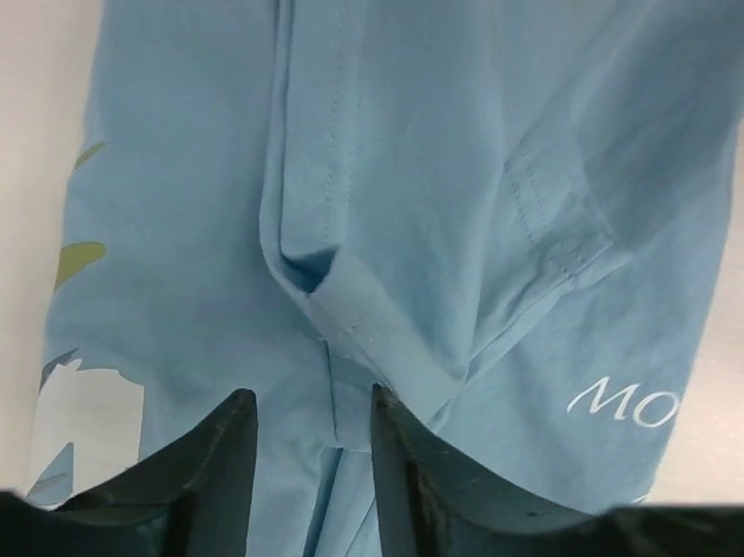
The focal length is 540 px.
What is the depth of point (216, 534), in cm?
9.0
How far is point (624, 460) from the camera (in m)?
0.201
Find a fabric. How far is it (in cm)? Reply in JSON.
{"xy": [454, 203], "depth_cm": 17.4}
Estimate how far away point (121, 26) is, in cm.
17.4
